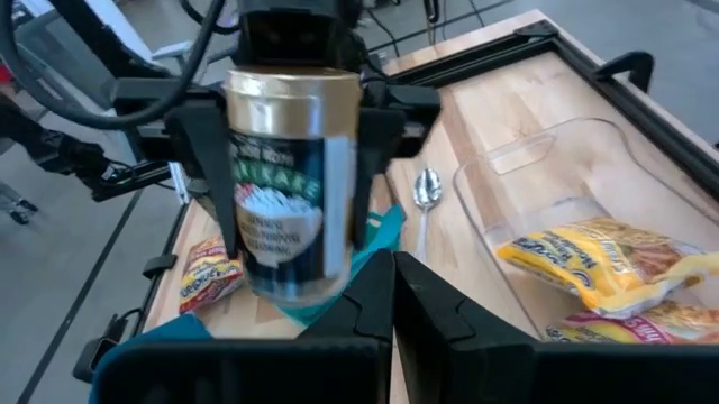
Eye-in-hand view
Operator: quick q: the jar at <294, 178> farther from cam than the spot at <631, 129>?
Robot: no
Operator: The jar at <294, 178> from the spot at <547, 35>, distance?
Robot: The actual distance between the jar at <294, 178> and the spot at <547, 35> is close to 27.1 inches.
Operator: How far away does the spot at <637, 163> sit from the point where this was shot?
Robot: The spot at <637, 163> has a depth from the camera of 17.2 inches.
